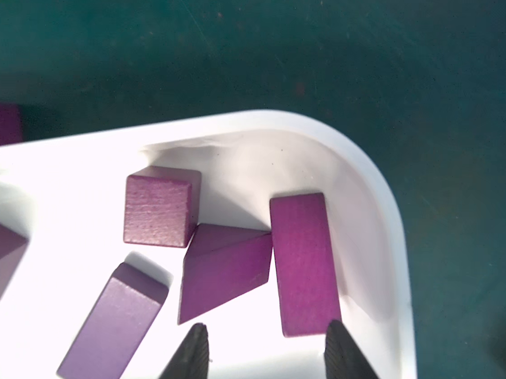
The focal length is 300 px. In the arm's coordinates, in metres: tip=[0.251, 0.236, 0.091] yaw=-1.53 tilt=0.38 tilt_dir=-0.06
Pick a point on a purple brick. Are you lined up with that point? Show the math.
Purple brick: at (105, 344)
Where the gripper would land: (257, 267)
Offset right in the picture ~ -0.077 m
Offset up in the picture ~ -0.037 m
Picture right, in the arm's axes = (cos(yaw), sin(yaw)) = (cos(-1.53), sin(-1.53)) = (0.041, -0.999)
Picture up, in the arm's axes = (-sin(yaw), cos(yaw)) = (0.999, 0.041)
Move = offset right * picture right + offset up * picture up = -0.077 * (0.041, -0.999) + (-0.037) * (0.999, 0.041) = (-0.040, 0.075) m
Target = tip + move = (0.251, 0.236) + (-0.040, 0.075) = (0.211, 0.311) m
Distance to move = sqrt((-0.040)**2 + 0.075**2) = 0.085 m
Lined up (within 0.02 m)? 0.085 >= 0.02, so no
